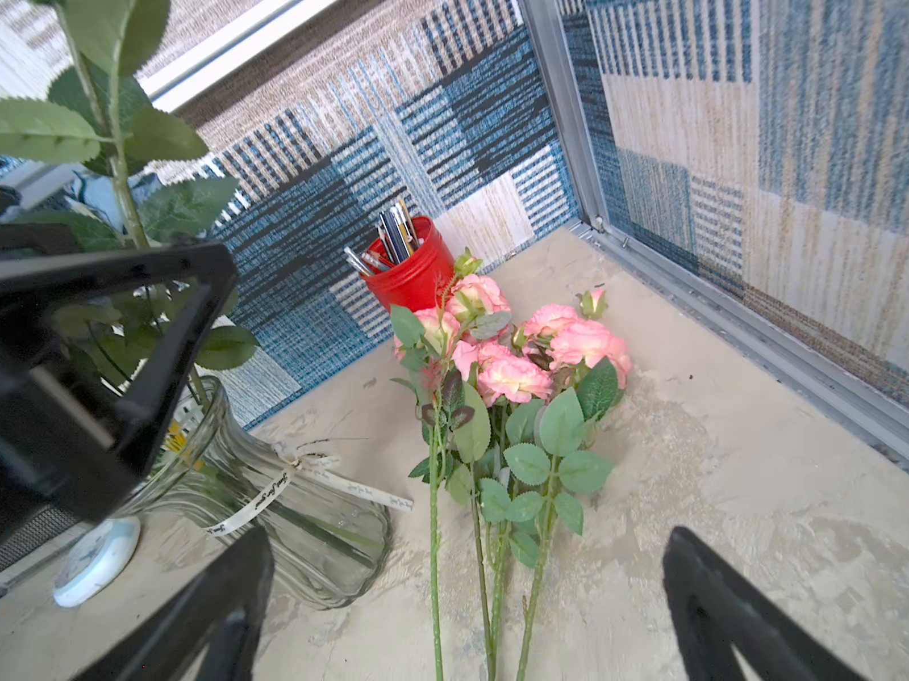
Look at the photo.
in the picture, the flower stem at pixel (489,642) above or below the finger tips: below
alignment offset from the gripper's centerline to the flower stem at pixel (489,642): 0 centimeters to the right, 22 centimeters down
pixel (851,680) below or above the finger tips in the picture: below
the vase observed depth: 33 centimeters
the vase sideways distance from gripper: 14 centimeters to the left
